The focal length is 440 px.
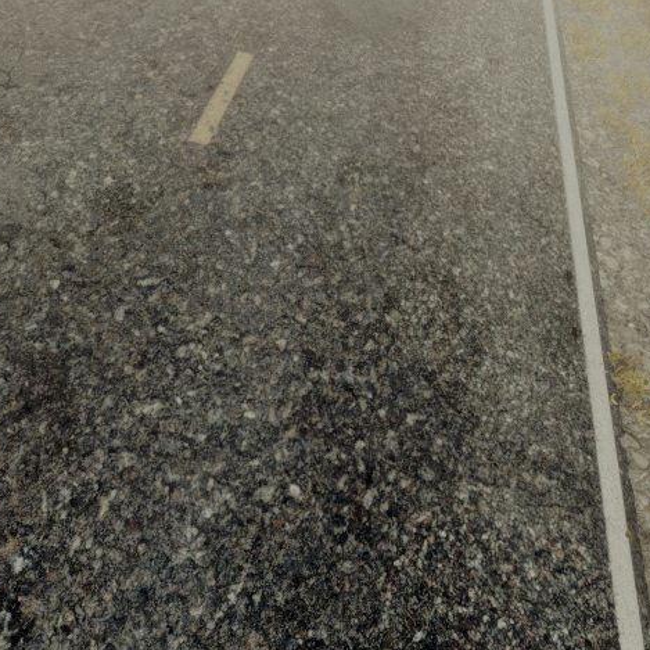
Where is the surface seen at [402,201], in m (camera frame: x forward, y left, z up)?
(3.99, -0.69, 1.11)

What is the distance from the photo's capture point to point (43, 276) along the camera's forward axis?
3.00m

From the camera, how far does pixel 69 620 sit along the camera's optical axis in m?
2.15

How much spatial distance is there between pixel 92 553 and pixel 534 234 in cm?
419

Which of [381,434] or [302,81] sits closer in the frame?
[381,434]

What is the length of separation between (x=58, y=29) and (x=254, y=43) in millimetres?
1959

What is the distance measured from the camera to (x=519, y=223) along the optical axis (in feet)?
13.7

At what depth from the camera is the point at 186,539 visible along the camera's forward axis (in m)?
2.41

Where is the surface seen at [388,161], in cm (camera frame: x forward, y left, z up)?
(421, -60, 156)

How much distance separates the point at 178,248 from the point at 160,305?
0.51 m

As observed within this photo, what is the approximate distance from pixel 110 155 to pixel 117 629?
3350 mm

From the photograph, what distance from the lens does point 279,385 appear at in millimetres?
2929

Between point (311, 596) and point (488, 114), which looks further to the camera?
point (488, 114)

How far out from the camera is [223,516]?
2496 millimetres

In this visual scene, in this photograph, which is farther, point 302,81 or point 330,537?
point 302,81

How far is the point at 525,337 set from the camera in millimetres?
3560

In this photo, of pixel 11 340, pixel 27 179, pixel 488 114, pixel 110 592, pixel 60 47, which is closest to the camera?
pixel 110 592

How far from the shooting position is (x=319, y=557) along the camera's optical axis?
8.20 ft

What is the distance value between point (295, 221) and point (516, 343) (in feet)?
6.57

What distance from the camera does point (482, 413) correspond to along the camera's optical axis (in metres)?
3.15

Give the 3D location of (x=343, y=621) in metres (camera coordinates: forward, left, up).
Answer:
(2.38, -0.09, -1.57)

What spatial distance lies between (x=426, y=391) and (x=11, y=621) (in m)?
2.62

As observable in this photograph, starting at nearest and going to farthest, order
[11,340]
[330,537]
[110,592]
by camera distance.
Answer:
[110,592] → [330,537] → [11,340]
